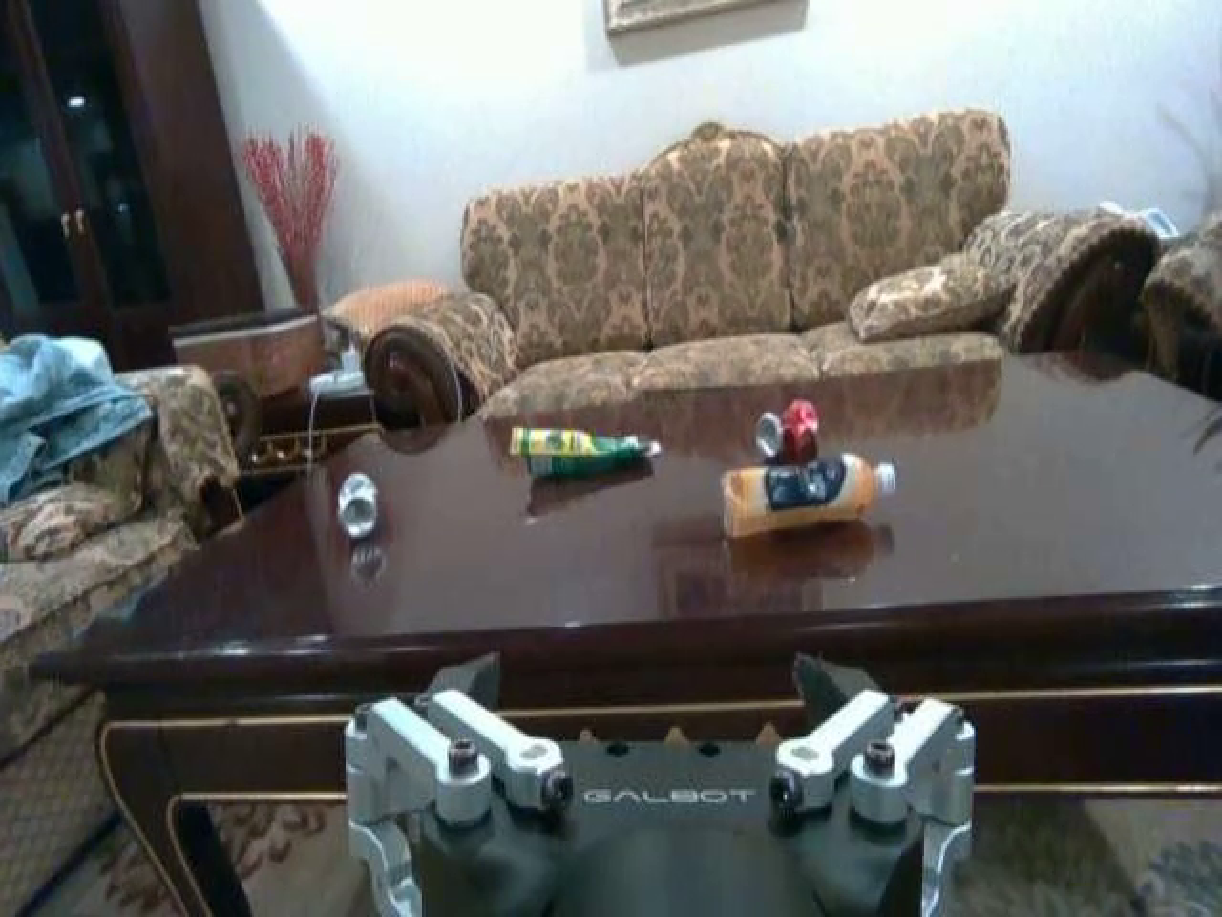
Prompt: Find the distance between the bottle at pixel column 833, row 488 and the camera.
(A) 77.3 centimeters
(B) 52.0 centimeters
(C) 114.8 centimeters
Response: A

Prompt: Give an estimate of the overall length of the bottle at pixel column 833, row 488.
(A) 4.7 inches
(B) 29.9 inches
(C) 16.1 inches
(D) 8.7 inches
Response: D

